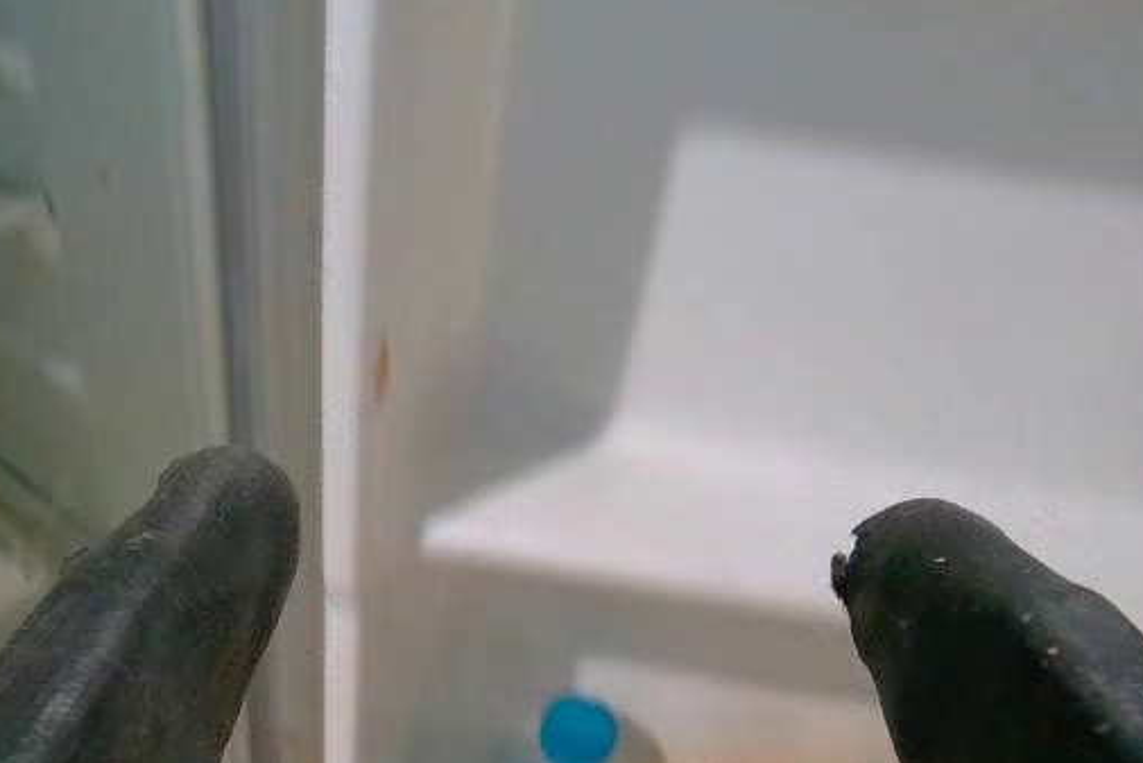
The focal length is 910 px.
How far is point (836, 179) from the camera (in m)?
0.254
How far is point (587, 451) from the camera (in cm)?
29.3
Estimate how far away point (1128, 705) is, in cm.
6.2
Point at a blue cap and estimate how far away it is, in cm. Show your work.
Position in the image: (580, 727)
Opposite edges: (541, 725), (613, 743)
Apparent size = sqrt((613 - 541)**2 + (743 - 725)**2) = 74 px
Real size ~ 2.8 cm
Distance from the camera = focal length * real size / apparent size = 910 * 2.8 / 74 = 34.4 cm
